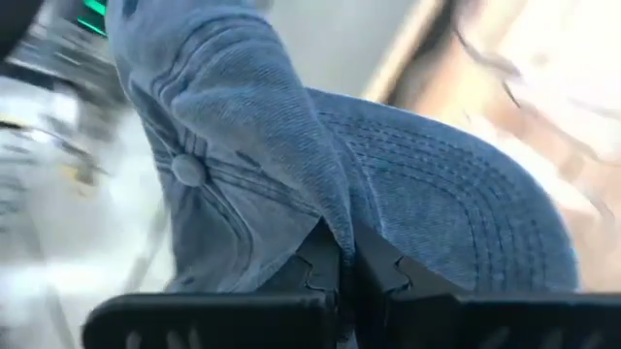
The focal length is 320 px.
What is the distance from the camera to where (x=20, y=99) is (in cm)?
269.4

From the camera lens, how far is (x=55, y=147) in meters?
3.09

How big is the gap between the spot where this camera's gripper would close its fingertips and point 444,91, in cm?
25.5

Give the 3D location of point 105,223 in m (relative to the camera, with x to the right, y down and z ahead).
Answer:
(-1.774, 0.393, 2.664)

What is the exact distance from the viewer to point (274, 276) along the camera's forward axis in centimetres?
6.4

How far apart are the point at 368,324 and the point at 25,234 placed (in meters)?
4.81

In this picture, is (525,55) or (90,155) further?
(90,155)

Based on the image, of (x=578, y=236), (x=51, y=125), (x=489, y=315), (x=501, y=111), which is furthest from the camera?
(x=51, y=125)

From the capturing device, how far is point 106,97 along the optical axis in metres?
2.81

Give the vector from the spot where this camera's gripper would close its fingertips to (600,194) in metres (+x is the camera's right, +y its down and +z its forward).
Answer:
(0.209, -0.006, 0.128)

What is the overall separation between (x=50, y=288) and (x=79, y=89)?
2027mm

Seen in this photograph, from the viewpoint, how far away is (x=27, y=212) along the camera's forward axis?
3.51m

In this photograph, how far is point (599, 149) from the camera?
0.24m

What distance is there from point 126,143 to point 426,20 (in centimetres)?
281.1

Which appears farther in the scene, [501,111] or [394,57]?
[394,57]

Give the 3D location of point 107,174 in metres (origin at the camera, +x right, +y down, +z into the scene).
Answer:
(-1.786, -0.031, 2.708)

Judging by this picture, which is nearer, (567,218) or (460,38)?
(567,218)

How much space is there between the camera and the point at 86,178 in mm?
2928

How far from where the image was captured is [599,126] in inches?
9.48

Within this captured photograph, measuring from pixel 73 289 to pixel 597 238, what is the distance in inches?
148.74

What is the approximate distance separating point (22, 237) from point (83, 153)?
1589mm

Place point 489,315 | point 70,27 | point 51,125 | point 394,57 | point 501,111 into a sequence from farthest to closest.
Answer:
point 51,125, point 70,27, point 394,57, point 501,111, point 489,315

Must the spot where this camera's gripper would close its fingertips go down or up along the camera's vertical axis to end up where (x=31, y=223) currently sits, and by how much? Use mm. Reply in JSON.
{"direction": "down", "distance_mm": 495}

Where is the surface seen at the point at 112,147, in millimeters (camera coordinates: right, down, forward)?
(-1742, -258, 2706)

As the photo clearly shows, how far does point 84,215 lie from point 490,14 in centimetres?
349.1

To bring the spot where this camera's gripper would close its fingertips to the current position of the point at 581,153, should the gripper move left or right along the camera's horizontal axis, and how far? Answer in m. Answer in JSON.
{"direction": "right", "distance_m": 0.202}

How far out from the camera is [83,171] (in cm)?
295.1
